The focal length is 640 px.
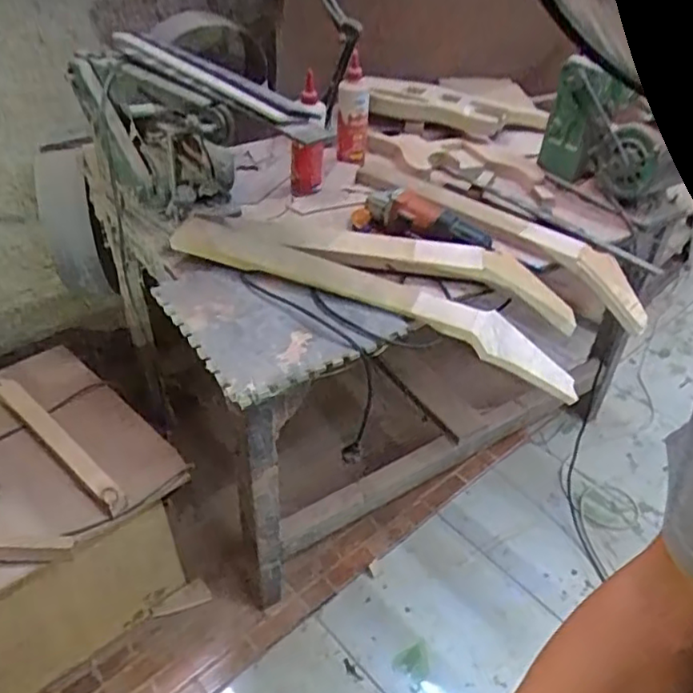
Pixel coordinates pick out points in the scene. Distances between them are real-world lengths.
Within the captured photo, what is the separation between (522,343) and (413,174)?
56.7 centimetres

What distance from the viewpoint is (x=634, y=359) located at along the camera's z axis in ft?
6.803

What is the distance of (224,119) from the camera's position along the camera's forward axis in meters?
0.967

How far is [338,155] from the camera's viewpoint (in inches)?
55.01

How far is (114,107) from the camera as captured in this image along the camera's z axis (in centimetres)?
101.5

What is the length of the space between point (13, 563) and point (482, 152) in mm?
1230

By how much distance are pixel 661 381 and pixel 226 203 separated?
1.480m

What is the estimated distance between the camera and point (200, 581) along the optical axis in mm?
1361

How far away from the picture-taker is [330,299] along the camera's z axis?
1009 millimetres

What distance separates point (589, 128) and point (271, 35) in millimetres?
715

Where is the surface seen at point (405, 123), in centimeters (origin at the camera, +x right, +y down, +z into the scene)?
(13.8, -52.2, 149.3)

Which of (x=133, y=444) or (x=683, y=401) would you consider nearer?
(x=133, y=444)

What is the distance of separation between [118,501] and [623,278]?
94.4 cm

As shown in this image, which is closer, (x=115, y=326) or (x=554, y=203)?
(x=554, y=203)

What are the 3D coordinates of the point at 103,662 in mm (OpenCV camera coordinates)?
(-466, 607, 1223)

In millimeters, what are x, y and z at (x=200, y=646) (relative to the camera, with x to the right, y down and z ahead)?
(-292, 602, 1277)

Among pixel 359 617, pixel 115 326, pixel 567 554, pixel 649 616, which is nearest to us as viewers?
pixel 649 616

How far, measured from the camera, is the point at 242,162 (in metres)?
1.390

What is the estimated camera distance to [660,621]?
15.64 inches

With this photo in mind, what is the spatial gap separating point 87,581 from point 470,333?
861mm

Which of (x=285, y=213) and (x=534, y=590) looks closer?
(x=285, y=213)

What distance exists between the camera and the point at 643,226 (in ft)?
4.237

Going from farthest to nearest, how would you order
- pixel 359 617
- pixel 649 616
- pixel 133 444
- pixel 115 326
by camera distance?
1. pixel 115 326
2. pixel 359 617
3. pixel 133 444
4. pixel 649 616
